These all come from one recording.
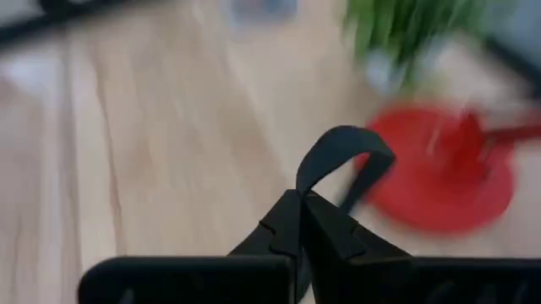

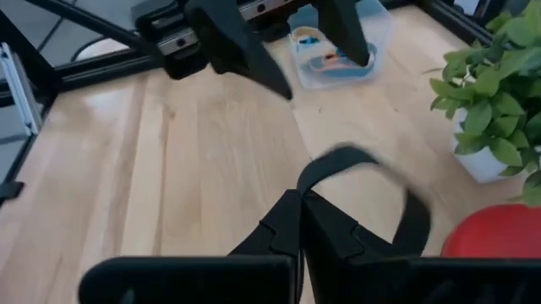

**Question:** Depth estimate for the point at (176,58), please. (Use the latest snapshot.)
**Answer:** about 20.0 cm

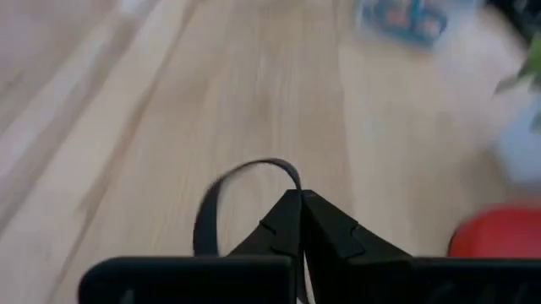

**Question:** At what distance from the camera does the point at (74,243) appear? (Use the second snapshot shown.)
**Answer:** about 31.2 cm

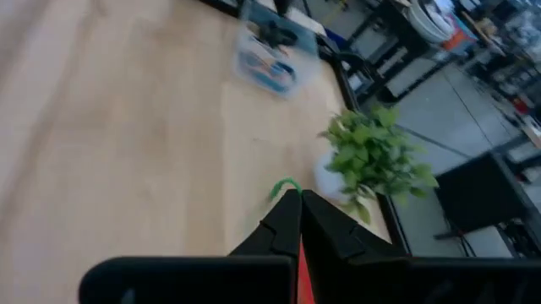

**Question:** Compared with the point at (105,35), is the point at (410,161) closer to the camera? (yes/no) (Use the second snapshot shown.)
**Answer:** yes

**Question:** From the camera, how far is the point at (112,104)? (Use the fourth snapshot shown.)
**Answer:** about 31.5 cm

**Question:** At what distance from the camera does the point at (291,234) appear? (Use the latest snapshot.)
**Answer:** about 6.9 cm

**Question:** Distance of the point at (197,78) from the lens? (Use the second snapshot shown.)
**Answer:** about 48.1 cm

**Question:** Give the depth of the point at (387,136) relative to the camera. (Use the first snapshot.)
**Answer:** about 28.4 cm

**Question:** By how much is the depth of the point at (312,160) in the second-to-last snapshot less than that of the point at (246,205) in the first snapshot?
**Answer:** 5.6 cm

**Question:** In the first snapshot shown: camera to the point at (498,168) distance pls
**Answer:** about 25.3 cm

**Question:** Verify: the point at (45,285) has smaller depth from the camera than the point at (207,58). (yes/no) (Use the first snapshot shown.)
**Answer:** yes

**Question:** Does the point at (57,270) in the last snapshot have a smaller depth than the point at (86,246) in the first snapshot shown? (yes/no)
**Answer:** yes

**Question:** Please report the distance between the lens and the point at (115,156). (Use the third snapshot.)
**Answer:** about 21.2 cm

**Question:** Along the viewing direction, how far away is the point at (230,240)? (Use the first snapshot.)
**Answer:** about 27.7 cm

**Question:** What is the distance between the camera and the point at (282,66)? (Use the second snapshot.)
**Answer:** about 46.2 cm

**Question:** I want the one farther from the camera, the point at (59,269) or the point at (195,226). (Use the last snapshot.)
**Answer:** the point at (195,226)

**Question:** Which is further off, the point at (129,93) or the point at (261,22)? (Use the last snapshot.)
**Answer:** the point at (261,22)

